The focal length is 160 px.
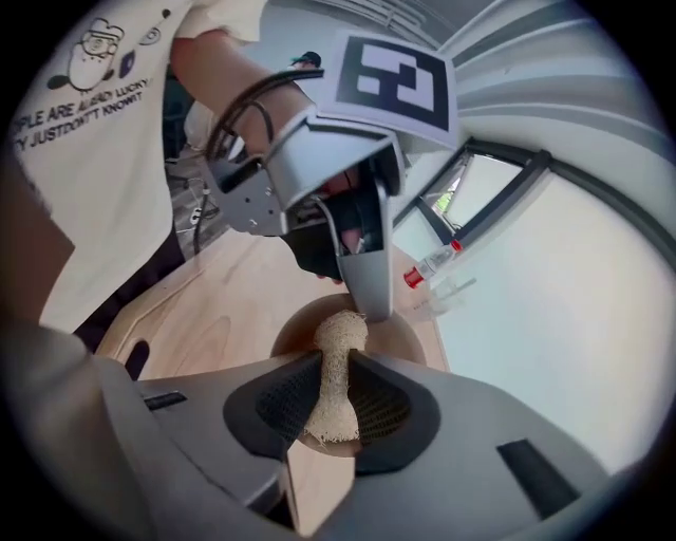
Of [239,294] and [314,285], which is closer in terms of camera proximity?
[239,294]

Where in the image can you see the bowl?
(406, 336)

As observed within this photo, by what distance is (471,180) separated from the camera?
1.067m

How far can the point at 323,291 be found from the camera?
0.319 m

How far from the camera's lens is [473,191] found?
3.355 ft

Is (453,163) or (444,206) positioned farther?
(444,206)

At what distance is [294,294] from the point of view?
278 millimetres

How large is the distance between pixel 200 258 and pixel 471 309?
1070mm

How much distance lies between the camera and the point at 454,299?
1.039 feet

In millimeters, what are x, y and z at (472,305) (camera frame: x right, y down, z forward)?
(712, 199, 682)

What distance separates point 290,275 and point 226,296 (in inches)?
4.79

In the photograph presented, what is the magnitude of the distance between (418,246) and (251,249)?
1275mm

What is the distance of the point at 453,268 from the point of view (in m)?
0.895

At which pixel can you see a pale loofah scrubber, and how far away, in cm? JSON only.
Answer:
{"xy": [332, 370], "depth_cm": 8.2}

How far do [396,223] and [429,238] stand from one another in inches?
23.46

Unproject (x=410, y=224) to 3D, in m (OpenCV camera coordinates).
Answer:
(0.722, -0.439, 1.479)

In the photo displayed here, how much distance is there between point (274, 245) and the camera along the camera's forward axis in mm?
318

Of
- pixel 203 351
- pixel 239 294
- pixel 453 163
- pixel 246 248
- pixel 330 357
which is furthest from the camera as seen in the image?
pixel 453 163

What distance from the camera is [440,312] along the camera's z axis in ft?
1.130
